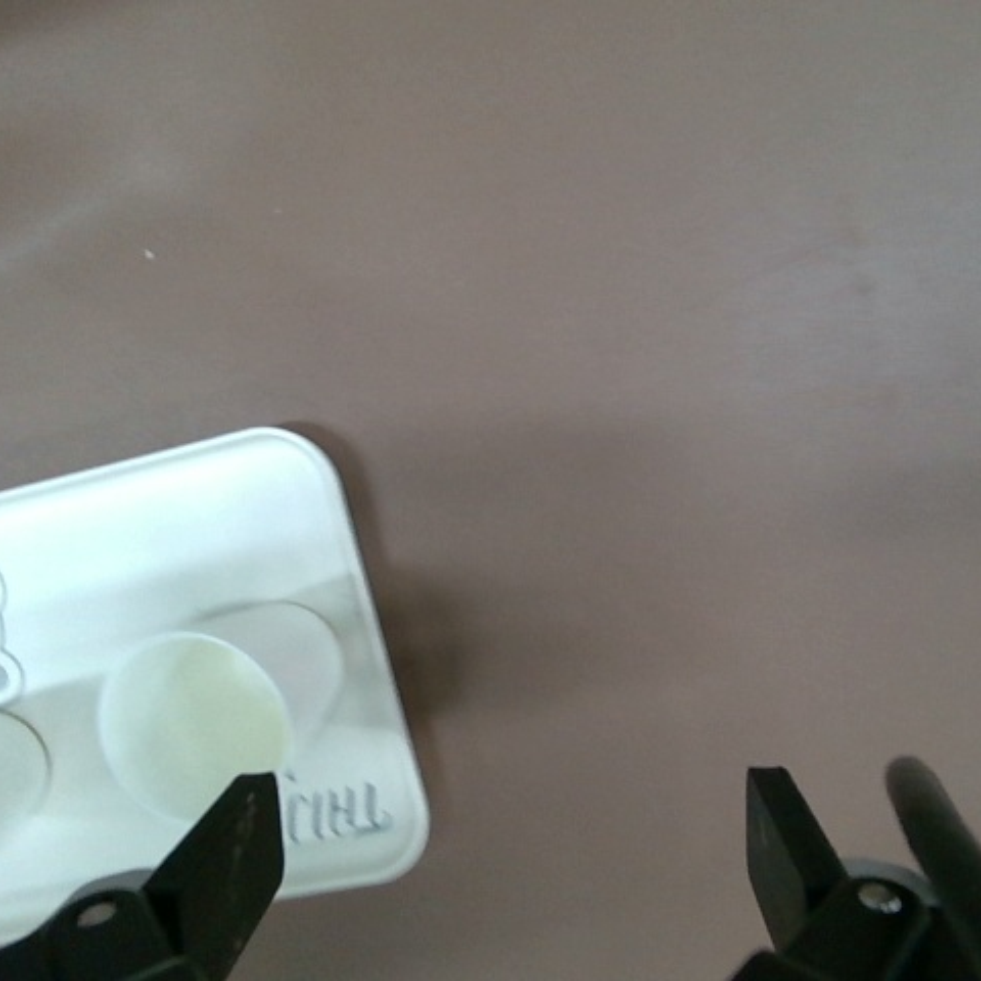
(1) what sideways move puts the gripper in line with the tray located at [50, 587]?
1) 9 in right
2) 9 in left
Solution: 2
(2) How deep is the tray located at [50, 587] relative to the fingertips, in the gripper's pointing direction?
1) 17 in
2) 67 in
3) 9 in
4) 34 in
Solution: 3
